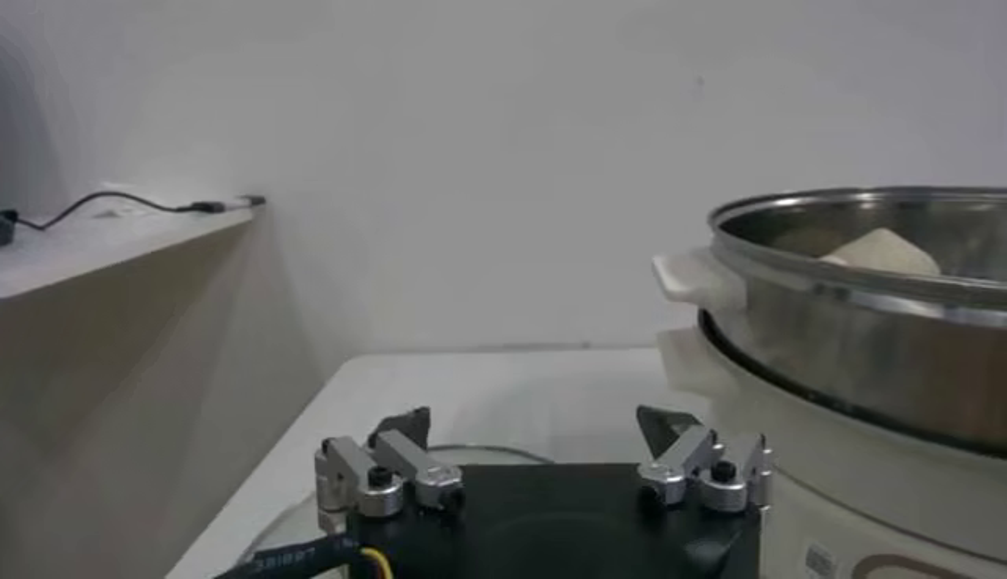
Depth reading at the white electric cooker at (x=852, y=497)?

258 millimetres

